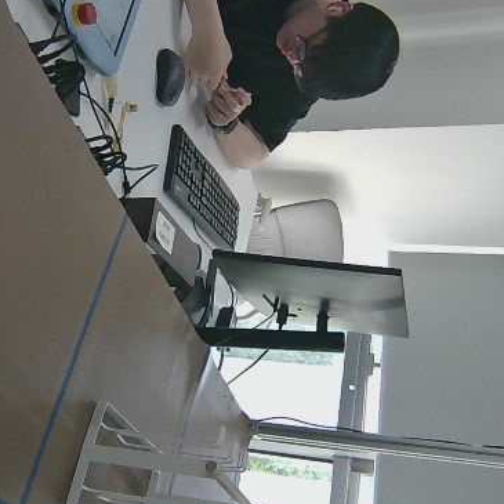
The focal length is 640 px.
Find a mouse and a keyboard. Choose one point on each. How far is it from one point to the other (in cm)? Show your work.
Mouse: at (169, 62), depth ≈ 119.5 cm
Keyboard: at (192, 182), depth ≈ 134.2 cm
Offset across the image ≈ 21.1 cm
Depth offset = 134.2 − 119.5 = 14.7 cm
Straight-line distance = √(offset across the image² + depth offset²) = √(21.1² + 14.7²) = 25.7 cm
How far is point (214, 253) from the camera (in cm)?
111.3
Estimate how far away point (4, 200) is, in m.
0.629
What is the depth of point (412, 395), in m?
2.601
